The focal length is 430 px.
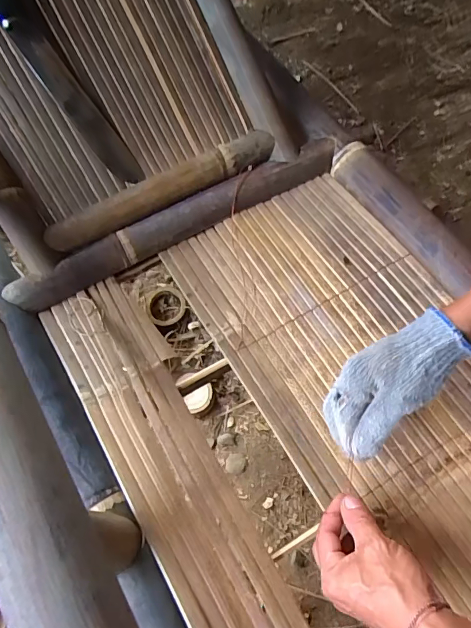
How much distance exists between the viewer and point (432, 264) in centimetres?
54.9

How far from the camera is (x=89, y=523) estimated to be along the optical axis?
1.067ft

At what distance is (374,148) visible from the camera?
109.9 cm

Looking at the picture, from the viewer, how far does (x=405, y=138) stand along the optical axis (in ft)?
3.645

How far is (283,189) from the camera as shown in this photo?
63.5cm

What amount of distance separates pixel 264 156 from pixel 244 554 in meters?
0.523

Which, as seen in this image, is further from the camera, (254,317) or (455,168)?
(455,168)

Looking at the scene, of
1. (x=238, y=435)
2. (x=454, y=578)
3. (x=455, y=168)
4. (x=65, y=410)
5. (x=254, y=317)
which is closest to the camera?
(x=454, y=578)

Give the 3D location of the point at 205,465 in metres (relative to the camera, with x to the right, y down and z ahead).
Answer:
(-0.032, 0.168, 0.448)

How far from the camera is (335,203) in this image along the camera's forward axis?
620 millimetres

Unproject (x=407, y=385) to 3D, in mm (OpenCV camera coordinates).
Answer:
(144, 61, 340)

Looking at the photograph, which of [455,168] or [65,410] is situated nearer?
[65,410]

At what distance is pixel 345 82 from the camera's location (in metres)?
1.218

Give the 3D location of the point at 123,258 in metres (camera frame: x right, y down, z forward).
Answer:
(-0.145, -0.066, 0.586)

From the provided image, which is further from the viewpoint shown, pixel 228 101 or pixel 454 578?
pixel 228 101

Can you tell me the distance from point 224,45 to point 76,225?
306mm

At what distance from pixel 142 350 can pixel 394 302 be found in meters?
0.318

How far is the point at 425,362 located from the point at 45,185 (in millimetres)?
509

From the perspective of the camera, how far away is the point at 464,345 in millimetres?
343

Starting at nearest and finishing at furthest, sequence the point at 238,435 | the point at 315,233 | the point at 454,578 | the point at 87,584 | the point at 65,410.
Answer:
the point at 87,584 → the point at 454,578 → the point at 65,410 → the point at 315,233 → the point at 238,435

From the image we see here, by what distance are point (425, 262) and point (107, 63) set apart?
1.565 ft

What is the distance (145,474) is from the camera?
1.479 feet

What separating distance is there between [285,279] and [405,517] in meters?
0.317
